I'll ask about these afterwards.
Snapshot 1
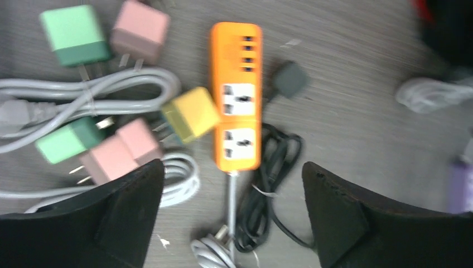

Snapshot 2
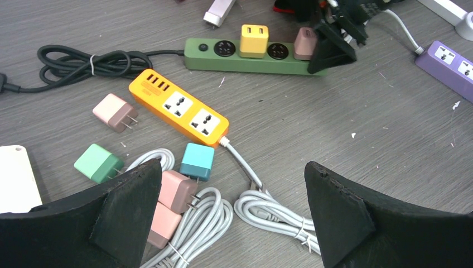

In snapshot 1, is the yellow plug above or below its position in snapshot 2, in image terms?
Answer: Below.
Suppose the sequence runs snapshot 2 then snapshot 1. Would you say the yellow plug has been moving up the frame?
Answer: No.
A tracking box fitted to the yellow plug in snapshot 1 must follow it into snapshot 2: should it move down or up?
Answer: Up.
